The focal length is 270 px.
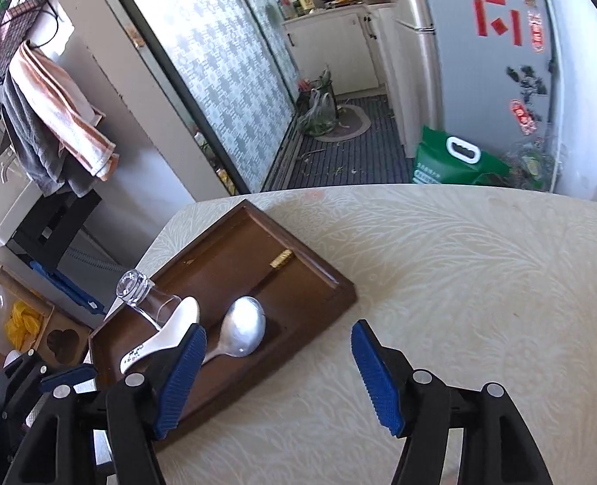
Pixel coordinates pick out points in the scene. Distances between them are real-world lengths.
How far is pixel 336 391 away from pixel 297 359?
0.042 metres

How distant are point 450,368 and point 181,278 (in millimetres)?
284

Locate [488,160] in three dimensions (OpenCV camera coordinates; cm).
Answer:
(49.1, -21.4, 54.3)

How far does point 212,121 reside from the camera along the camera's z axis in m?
0.828

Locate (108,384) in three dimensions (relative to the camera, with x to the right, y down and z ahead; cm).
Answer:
(-21.3, 16.0, 21.6)

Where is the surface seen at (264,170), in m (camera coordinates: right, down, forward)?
(-0.150, -0.327, 1.177)

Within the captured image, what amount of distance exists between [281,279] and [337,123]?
1601 mm

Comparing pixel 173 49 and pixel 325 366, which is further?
pixel 173 49

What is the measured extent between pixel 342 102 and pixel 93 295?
6.543 feet

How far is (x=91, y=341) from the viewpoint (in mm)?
248

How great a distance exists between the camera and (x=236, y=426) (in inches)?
6.91

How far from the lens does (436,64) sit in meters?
0.482

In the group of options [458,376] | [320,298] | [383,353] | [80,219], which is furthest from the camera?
[80,219]

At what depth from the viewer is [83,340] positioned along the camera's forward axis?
86.2 centimetres

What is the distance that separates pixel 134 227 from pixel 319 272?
2.923 feet

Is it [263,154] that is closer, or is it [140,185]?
[140,185]

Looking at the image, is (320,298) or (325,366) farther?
(320,298)

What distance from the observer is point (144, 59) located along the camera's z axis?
527mm

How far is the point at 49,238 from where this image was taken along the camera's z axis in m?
0.575

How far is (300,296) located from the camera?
9.01 inches

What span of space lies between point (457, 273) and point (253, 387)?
0.644 ft

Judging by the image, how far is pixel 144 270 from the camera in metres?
0.345

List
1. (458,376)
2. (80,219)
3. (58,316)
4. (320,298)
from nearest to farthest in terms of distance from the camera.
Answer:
(458,376), (320,298), (80,219), (58,316)
